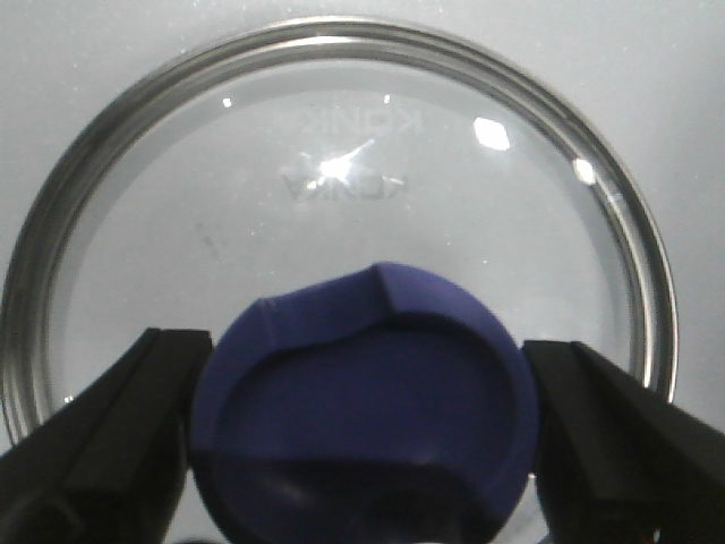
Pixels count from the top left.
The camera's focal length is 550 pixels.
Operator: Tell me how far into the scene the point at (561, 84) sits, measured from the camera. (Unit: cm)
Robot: Around 15.8 centimetres.
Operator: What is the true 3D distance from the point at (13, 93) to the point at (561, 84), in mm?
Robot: Around 149 millimetres.
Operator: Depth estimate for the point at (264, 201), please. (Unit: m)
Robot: Around 0.153 metres.
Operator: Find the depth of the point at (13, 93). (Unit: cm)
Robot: Around 14.7 centimetres.
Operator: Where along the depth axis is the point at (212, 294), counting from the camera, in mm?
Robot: Around 154 millimetres.
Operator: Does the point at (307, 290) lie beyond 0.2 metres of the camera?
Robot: No.
